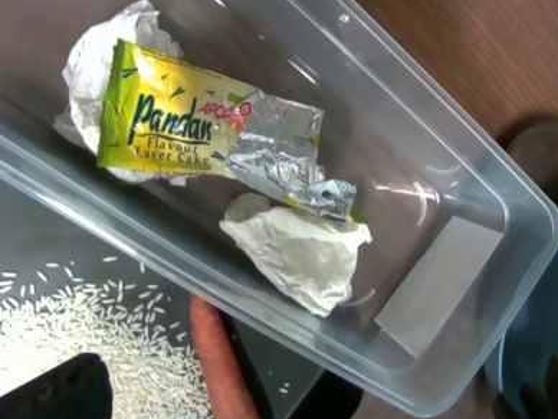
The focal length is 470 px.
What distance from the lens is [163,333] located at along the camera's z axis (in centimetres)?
28.8

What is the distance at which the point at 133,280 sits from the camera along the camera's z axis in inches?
10.98

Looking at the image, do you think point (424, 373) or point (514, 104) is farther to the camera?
point (514, 104)

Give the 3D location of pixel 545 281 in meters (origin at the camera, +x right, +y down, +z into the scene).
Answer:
(0.215, 0.058, 0.356)

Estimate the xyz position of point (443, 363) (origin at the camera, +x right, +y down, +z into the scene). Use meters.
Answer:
(0.091, 0.085, 0.250)

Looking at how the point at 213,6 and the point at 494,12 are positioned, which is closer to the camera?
the point at 213,6

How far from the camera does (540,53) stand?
0.328 meters

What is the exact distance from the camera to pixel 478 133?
216 mm

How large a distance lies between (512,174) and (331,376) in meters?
0.180

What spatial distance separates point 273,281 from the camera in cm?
26.7

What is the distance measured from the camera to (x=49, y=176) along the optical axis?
196 mm

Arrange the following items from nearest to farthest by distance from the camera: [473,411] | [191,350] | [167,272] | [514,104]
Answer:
[167,272]
[191,350]
[514,104]
[473,411]

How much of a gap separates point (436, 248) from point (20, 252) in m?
0.250

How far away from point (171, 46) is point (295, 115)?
7.4 centimetres

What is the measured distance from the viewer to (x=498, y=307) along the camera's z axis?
0.243 meters

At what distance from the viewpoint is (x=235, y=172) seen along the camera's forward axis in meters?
0.251

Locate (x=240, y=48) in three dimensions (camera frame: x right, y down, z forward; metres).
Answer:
(-0.022, -0.094, 0.275)

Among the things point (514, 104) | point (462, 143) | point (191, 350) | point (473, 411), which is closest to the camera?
point (462, 143)

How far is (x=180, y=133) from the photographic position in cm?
23.5

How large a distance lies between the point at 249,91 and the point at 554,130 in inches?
9.56

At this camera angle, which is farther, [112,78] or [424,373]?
[424,373]

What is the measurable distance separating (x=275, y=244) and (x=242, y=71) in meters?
0.104

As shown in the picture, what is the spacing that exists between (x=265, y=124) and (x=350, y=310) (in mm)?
144
